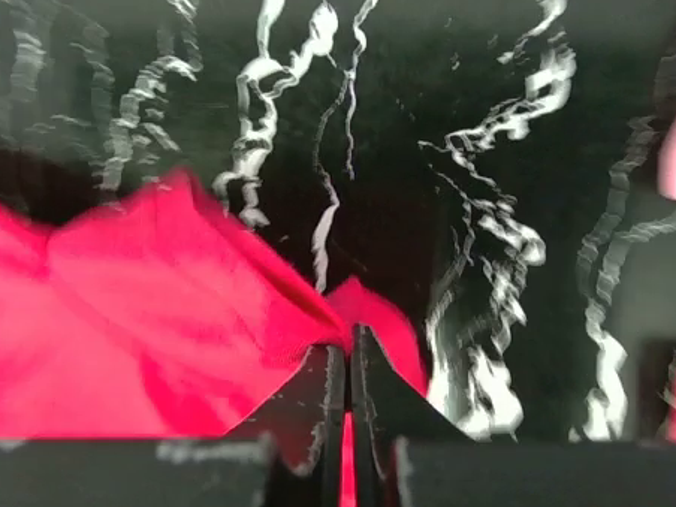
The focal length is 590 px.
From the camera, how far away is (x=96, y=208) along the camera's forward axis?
31.4 centimetres

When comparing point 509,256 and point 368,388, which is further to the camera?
point 509,256

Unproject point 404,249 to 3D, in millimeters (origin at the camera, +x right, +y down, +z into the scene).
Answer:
(32, -2, 283)

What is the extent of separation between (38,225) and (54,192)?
2.2cm

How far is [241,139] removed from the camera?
292 millimetres

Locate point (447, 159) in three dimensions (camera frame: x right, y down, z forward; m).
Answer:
(0.051, -0.044, 0.272)

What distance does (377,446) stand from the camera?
7.5 cm

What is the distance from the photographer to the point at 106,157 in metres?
0.309

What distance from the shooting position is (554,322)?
0.272m

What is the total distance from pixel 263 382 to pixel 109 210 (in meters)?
0.129

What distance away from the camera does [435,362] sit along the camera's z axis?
0.288 meters

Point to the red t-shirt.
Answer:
(96, 329)

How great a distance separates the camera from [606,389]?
272 millimetres

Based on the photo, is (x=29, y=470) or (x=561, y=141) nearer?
(x=29, y=470)

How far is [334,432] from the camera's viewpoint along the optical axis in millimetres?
83

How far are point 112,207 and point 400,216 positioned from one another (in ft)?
0.497

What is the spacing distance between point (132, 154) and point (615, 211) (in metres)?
0.238

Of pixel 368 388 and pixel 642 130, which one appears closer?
pixel 368 388
